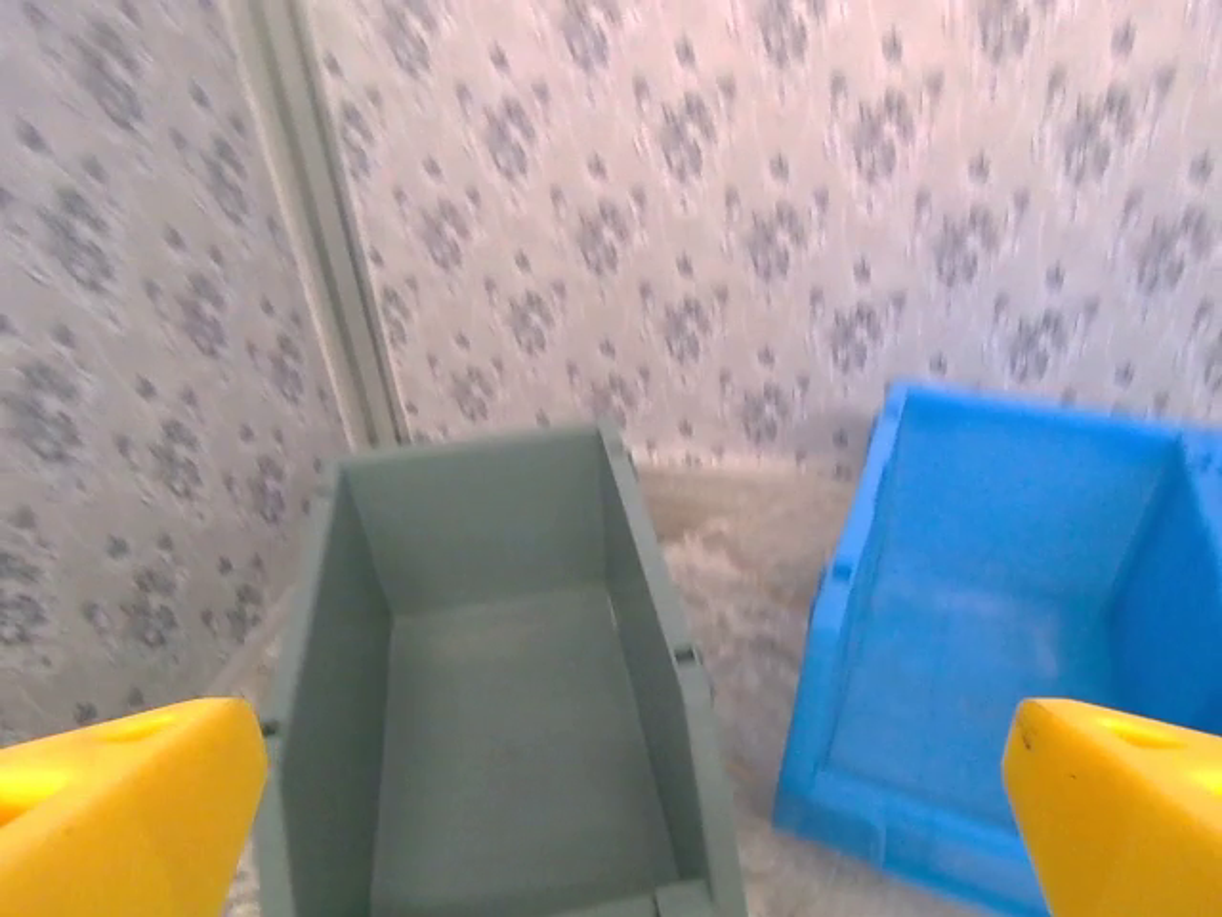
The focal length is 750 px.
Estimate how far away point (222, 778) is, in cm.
8.6
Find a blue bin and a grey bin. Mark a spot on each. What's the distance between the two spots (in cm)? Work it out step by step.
Blue bin: at (1028, 553), depth ≈ 42.7 cm
Grey bin: at (489, 707), depth ≈ 39.1 cm
Gap across the image ≈ 31.2 cm
Depth gap = 42.7 - 39.1 = 3.6 cm
Straight-line distance = √(gap across the image² + depth gap²) = √(31.2² + 3.6²) = 31.4 cm
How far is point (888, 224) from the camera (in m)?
0.467
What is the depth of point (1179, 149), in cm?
41.3
